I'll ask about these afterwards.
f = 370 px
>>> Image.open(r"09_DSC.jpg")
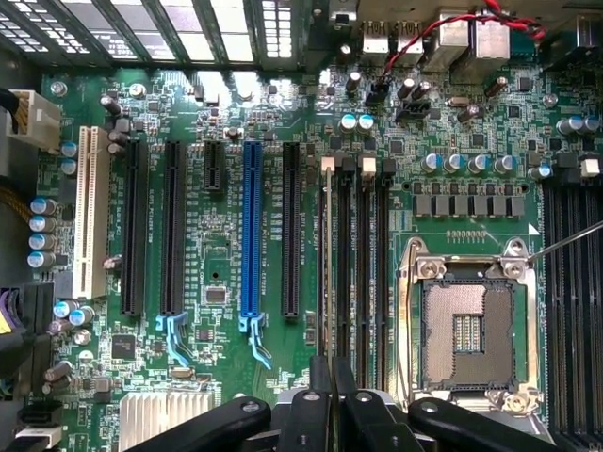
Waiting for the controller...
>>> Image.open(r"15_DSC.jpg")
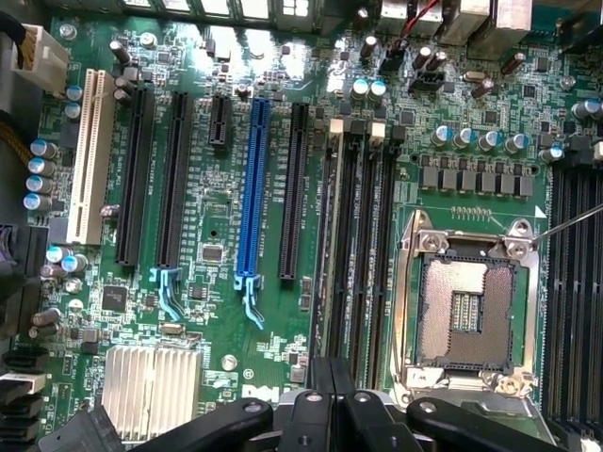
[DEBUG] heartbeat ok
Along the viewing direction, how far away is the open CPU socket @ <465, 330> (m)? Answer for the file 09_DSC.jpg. The open CPU socket @ <465, 330> sits about 0.199 m away.
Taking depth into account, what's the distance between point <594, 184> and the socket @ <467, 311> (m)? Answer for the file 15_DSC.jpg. Roughly 0.097 m.
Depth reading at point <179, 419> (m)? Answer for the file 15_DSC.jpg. Estimated at 0.183 m.
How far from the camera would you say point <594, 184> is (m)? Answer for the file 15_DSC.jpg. It's roughly 0.197 m from the lens.
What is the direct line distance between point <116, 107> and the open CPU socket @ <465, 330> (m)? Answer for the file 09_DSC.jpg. 0.222 m
